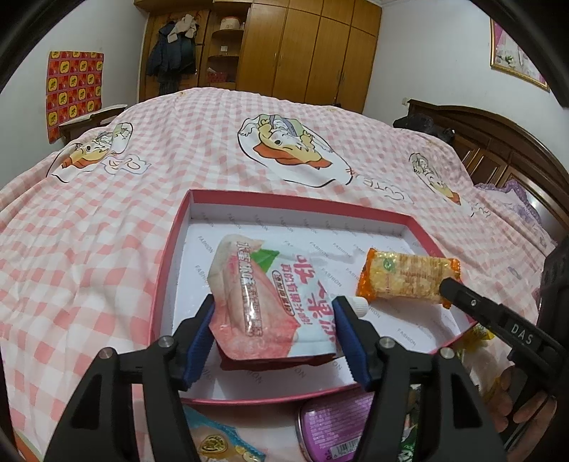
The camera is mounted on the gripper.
How far from the point at (189, 313) is the pink checked cover at (107, 220)? A rough figure will do.

6 in

Is the purple tin at (331, 426) more distant from the camera than 2 in?

yes

Identify whichever of the pink-and-white jelly pouch at (263, 288) and the pink checked cover at (107, 220) lies farther from the camera.

the pink checked cover

What's the distance from my viewpoint to the point at (348, 193)? A rough figure will do.

14 in

Pick the nearer of the shallow red box at (171, 245) and the point at (120, 118).

the shallow red box at (171, 245)

distance camera the point at (174, 166)
A rough figure will do.

13 in

Which has the larger depth value, the point at (378, 268) or the point at (189, 313)?

the point at (378, 268)

